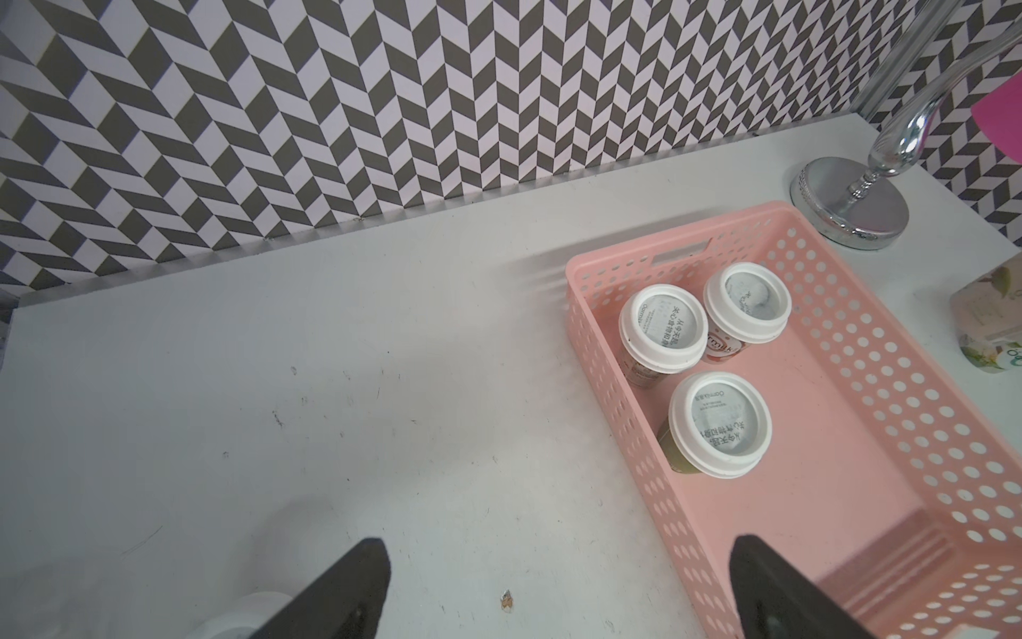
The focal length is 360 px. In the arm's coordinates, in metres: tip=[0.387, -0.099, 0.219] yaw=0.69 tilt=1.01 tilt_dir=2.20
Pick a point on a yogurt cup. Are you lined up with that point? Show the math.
Yogurt cup: at (747, 298)
Spot straight below the gripper: (516, 560)
Offset right in the picture: about 0.202 m
Offset up in the picture: about 0.191 m
Picture right, in the arm's axes = (cos(yaw), sin(yaw)) = (cos(0.69), sin(0.69)) = (0.771, 0.637)
Picture up, in the arm's axes = (-sin(yaw), cos(yaw)) = (-0.637, 0.771)
Move = offset right * picture right + offset up * picture up = 0.202 * (0.771, 0.637) + 0.191 * (-0.637, 0.771) = (0.034, 0.276) m
New position = tip + move = (0.387, -0.099) + (0.034, 0.276) = (0.421, 0.177) m
Length of the move = sqrt(0.034^2 + 0.276^2) = 0.278 m
Lined up (within 0.02 m)? 0.278 >= 0.02, so no
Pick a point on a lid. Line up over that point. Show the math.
Lid: at (661, 322)
Spot straight below the gripper: (516, 560)
Offset right in the picture: about 0.116 m
Offset up in the picture: about 0.159 m
Picture right, in the arm's axes = (cos(yaw), sin(yaw)) = (cos(0.69), sin(0.69)) = (0.771, 0.637)
Picture up, in the arm's axes = (-sin(yaw), cos(yaw)) = (-0.637, 0.771)
Move = offset right * picture right + offset up * picture up = 0.116 * (0.771, 0.637) + 0.159 * (-0.637, 0.771) = (-0.012, 0.196) m
New position = tip + move = (0.387, -0.099) + (-0.012, 0.196) = (0.375, 0.097) m
Length of the move = sqrt((-0.012)^2 + 0.196^2) = 0.196 m
Already lined up (within 0.02 m)? 0.196 >= 0.02, so no
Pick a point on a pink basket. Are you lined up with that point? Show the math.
Pink basket: at (881, 489)
Spot straight below the gripper: (516, 560)
Offset right in the picture: about 0.327 m
Offset up in the picture: about 0.050 m
Picture right, in the arm's axes = (cos(yaw), sin(yaw)) = (cos(0.69), sin(0.69)) = (0.771, 0.637)
Picture up, in the arm's axes = (-sin(yaw), cos(yaw)) = (-0.637, 0.771)
Move = offset right * picture right + offset up * picture up = 0.327 * (0.771, 0.637) + 0.050 * (-0.637, 0.771) = (0.220, 0.247) m
New position = tip + move = (0.387, -0.099) + (0.220, 0.247) = (0.607, 0.148) m
Length of the move = sqrt(0.220^2 + 0.247^2) = 0.331 m
Lined up (within 0.02 m)? 0.331 >= 0.02, so no
